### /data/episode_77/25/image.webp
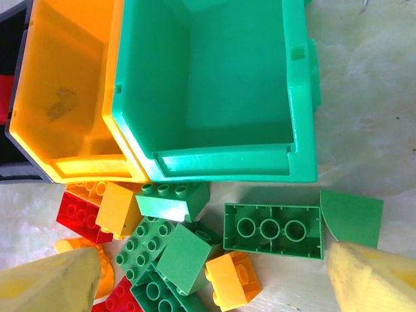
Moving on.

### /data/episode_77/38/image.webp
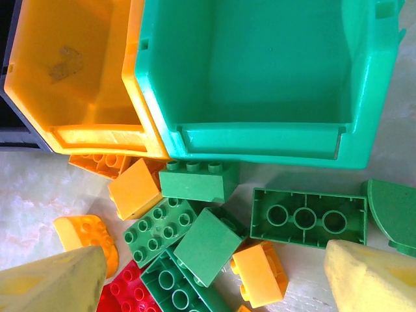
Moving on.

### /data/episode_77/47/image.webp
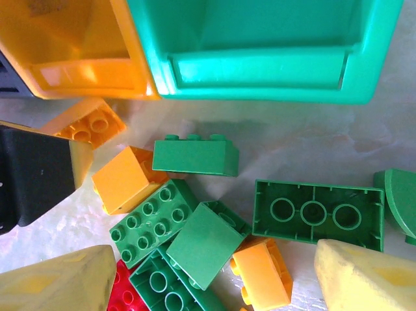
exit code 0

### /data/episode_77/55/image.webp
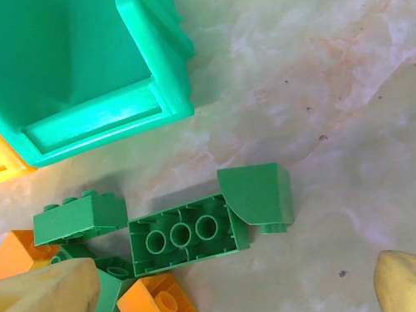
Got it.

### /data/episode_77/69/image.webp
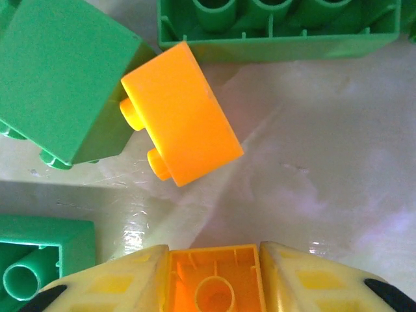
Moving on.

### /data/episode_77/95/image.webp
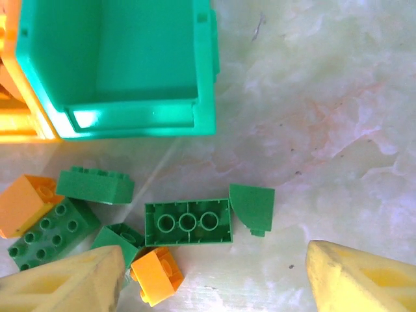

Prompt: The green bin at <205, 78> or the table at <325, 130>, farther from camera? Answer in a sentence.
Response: The table, it's more distant.

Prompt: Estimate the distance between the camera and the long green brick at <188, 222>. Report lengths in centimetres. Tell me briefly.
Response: 18.9 cm.

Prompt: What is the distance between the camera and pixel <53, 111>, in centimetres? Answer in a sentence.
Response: I'd say 17.8 cm.

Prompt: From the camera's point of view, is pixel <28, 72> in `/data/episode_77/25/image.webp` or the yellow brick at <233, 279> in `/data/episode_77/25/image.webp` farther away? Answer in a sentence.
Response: Pixel <28, 72> in `/data/episode_77/25/image.webp` sits farther back.

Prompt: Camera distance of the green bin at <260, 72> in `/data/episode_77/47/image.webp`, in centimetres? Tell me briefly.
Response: Maybe 13.7 cm.

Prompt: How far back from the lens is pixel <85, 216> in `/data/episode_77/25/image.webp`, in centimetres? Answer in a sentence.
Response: It's about 25.3 cm away.

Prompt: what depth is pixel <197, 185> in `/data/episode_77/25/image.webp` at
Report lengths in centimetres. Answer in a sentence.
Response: It's 20.1 cm away.

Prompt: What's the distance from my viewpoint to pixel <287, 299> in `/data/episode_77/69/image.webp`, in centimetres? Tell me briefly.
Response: Depth: 6.1 cm.

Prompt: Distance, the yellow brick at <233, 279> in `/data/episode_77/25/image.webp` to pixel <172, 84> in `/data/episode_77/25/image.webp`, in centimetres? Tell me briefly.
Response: Roughly 15.8 cm.

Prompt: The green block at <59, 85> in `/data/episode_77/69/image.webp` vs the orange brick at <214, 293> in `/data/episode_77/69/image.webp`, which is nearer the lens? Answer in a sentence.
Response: The nearer one is the green block.

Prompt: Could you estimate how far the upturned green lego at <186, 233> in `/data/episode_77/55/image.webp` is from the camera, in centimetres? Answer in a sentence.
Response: The camera is 18.6 cm from the upturned green lego at <186, 233> in `/data/episode_77/55/image.webp`.

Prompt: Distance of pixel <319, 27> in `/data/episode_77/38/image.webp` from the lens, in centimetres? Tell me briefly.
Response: Roughly 18.1 cm.

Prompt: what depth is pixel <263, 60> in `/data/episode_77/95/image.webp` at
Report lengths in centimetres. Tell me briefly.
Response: 22.2 cm.

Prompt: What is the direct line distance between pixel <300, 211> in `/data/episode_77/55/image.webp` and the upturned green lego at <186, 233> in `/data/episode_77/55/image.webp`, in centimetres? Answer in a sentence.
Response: I'd say 6.5 cm.

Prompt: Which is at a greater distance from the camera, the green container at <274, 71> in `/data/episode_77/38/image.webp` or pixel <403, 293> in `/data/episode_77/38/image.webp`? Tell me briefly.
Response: The green container at <274, 71> in `/data/episode_77/38/image.webp`.

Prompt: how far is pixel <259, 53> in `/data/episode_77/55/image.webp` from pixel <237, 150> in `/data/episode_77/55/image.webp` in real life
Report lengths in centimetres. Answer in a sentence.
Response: I get 6.5 cm.

